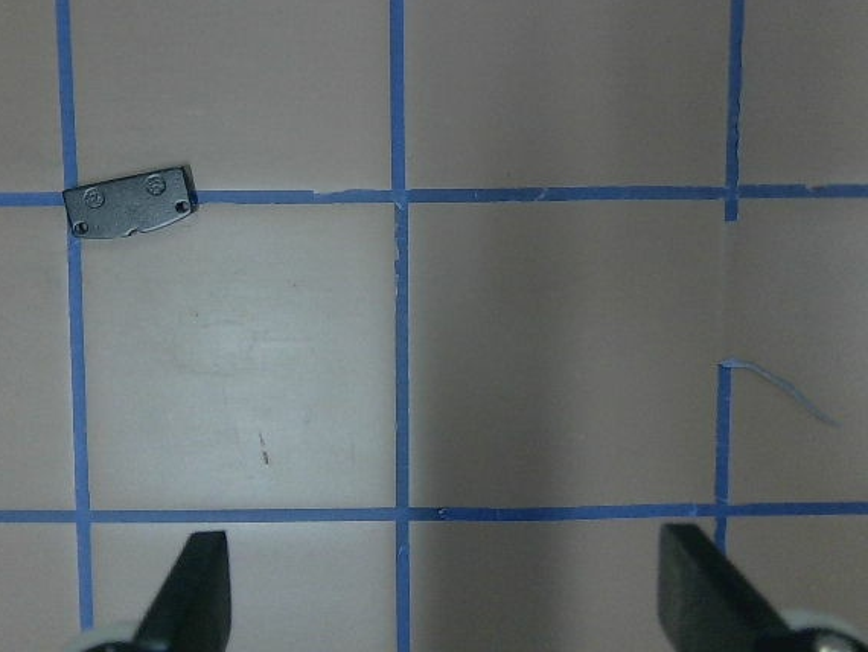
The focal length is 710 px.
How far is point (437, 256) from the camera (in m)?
0.519
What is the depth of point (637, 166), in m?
0.515
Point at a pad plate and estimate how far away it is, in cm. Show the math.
Pixel: (130, 203)
Edge pixels: (67, 219), (195, 192)
Size in pixels = √((195 - 67)² + (219 - 192)²) = 131 px
True size ≈ 9.4 cm
Depth = focal length × true size / size in pixels = 710 × 9.4 / 131 = 50.9 cm
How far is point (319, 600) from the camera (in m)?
0.540
